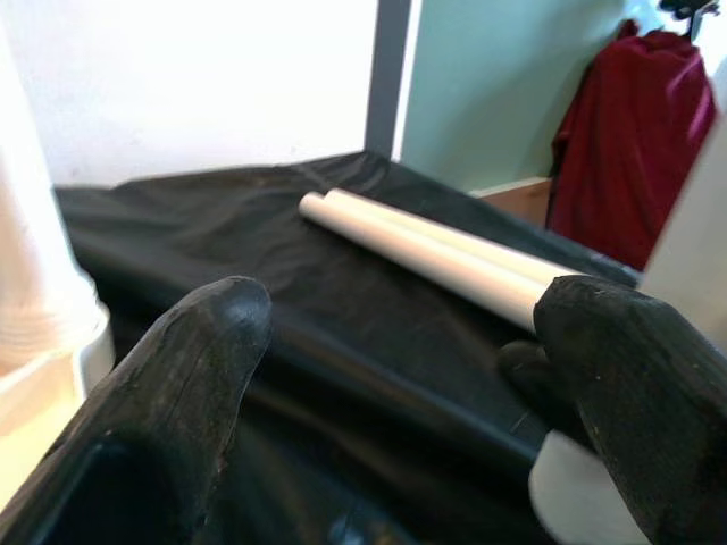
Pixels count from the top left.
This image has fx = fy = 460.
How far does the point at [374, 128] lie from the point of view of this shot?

0.847 m.

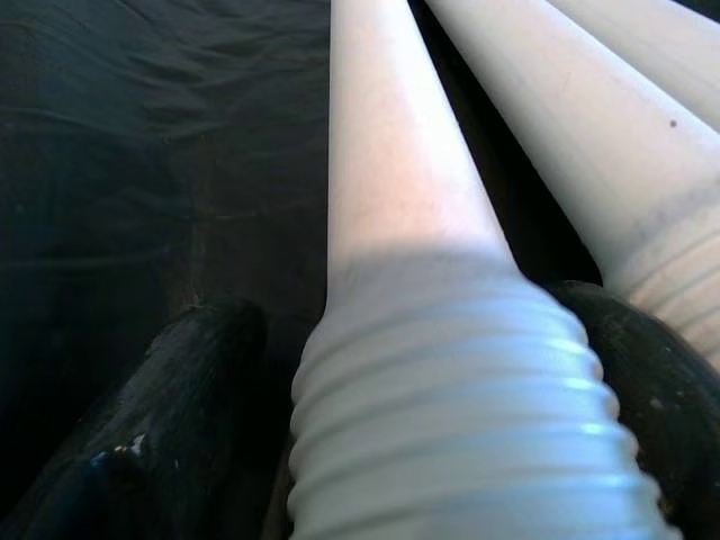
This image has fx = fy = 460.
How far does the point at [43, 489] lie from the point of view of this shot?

0.052 m.

